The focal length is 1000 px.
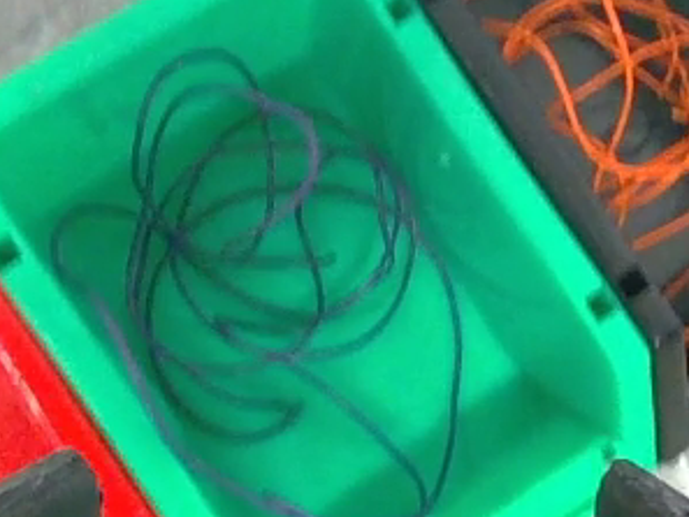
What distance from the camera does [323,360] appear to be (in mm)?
313

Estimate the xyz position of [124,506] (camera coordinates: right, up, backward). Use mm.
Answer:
(-51, -58, -229)

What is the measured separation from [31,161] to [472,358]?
0.14 meters

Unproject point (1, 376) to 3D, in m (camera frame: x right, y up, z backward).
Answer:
(-0.103, -0.036, -0.304)

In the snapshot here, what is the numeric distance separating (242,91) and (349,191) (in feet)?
0.15

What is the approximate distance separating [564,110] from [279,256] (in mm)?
104

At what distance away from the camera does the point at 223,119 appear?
31.7cm

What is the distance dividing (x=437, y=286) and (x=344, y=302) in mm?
31

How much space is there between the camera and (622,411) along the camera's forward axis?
259 millimetres

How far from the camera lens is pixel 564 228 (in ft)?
0.82

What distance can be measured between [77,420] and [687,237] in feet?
0.67

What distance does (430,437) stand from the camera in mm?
313

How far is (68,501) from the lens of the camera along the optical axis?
0.438 ft

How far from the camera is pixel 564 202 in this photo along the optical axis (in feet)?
0.82

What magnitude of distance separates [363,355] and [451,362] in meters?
0.03

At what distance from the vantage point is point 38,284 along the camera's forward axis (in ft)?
0.77

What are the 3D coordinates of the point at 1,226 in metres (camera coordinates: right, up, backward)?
(-0.079, 0.007, -0.235)

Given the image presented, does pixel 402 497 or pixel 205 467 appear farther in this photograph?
pixel 402 497

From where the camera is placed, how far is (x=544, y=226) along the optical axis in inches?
9.77
